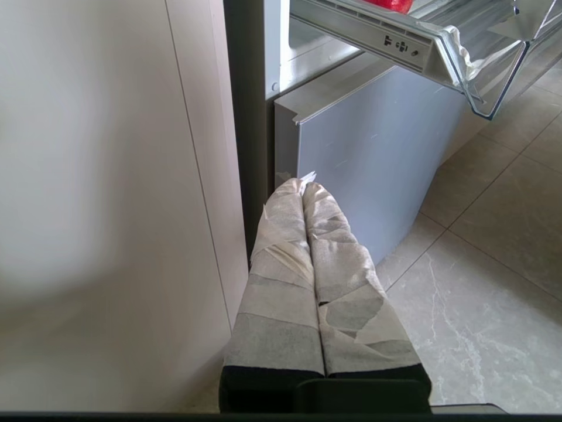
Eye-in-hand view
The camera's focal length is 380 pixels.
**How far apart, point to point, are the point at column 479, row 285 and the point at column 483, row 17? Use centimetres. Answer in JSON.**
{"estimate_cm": 85.2}

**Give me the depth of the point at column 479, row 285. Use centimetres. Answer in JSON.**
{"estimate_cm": 125.5}

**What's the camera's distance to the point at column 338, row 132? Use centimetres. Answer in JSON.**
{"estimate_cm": 55.1}

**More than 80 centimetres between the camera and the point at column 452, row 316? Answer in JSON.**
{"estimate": true}

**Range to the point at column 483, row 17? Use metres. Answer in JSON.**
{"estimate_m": 0.705}

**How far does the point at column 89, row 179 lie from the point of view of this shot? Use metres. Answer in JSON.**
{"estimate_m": 0.392}

